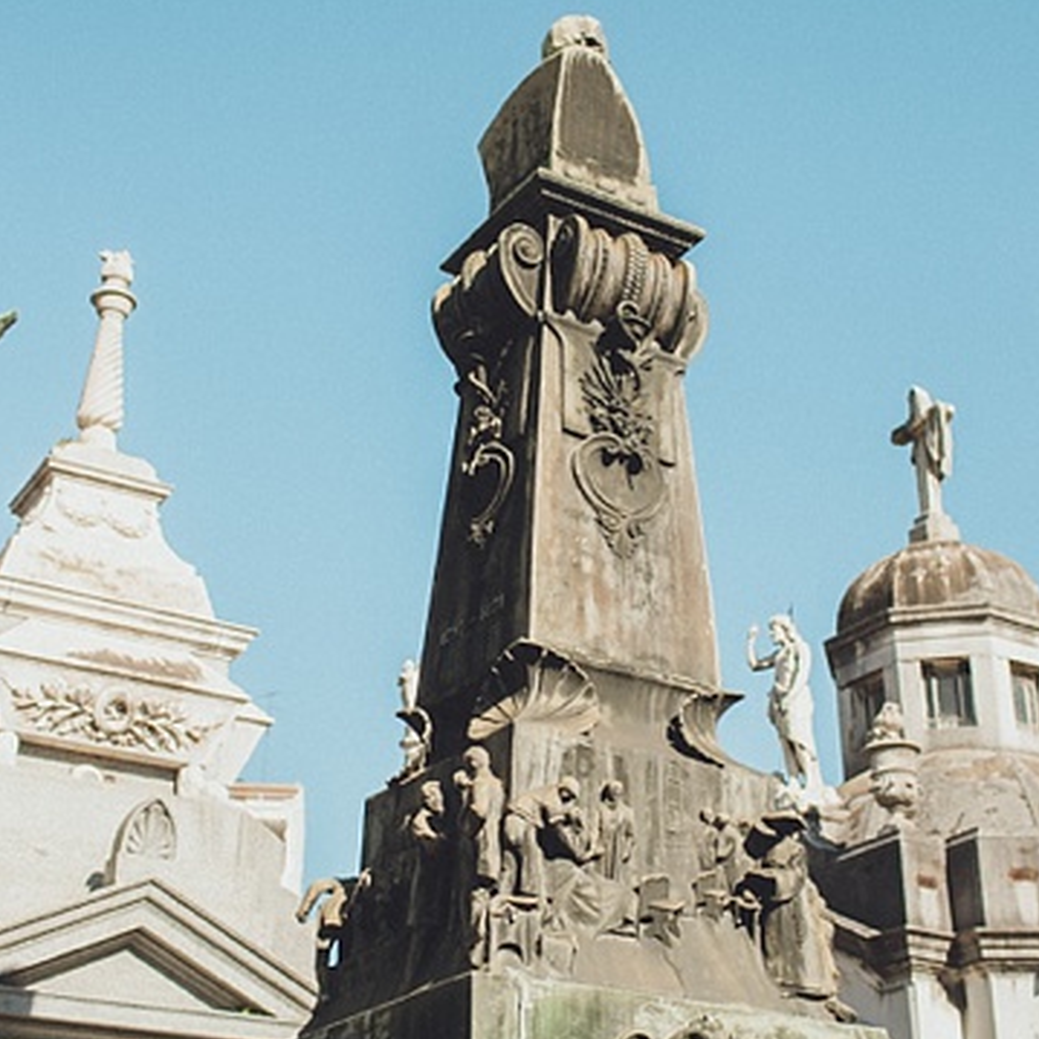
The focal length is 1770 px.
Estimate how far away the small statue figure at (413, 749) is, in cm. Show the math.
Endpoints: (415, 706), (412, 779)
Physical size ≈ 32.2 cm
Apparent size = √((415 - 412)² + (779 - 706)²) = 73 px
Depth = focal length · physical size / apparent size = 1770 · 32.2 / 73 = 780.7 cm
